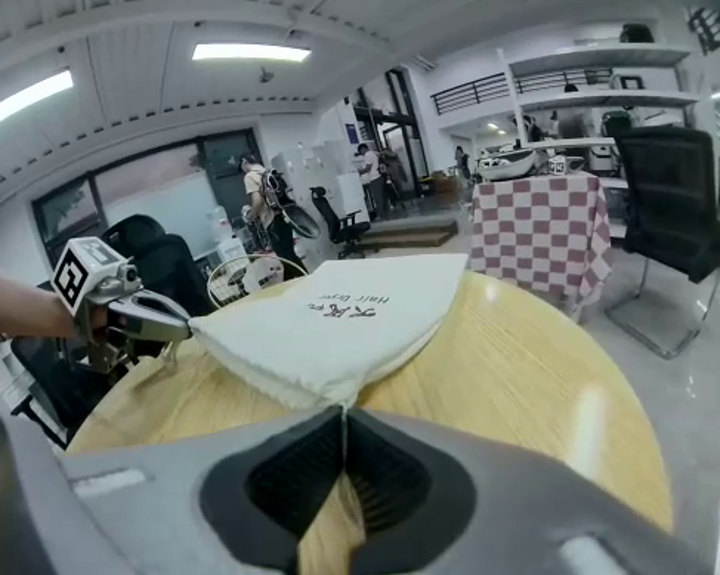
[request] Please report the distance between the lens and the surface at x=330, y=225. Reply in plain English.
[reply] Around 3.08 metres.
[request] Quick one: depth of the surface at x=476, y=200? Reply in plain English.
[reply] Estimated at 1.10 metres.
[request] How far is the surface at x=506, y=386 from me, looking through this camera? Reply in plain English.
[reply] Maybe 0.13 metres.
[request] For this image, determine the depth of the surface at x=339, y=223. Reply in plain English.
[reply] About 3.15 metres.
[request] How far from the camera would you say the surface at x=345, y=185 is? Reply in plain English.
[reply] The depth is 3.76 metres.
